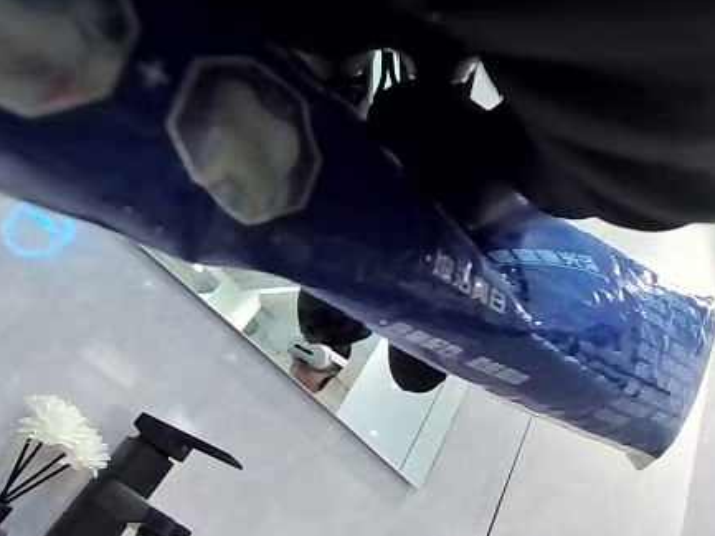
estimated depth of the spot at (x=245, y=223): 7.5 cm
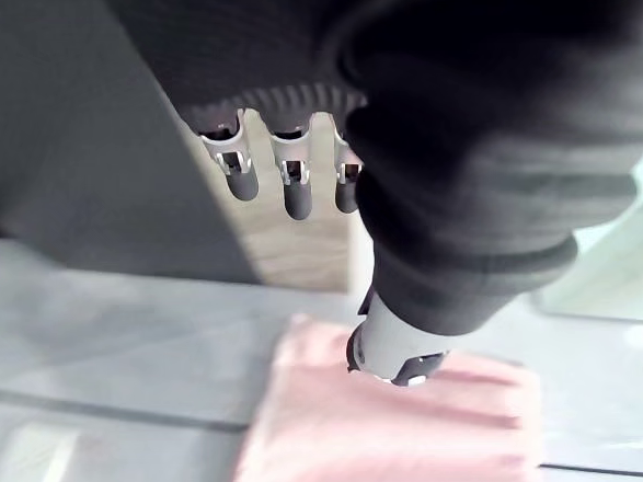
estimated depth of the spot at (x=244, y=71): 8.0 cm
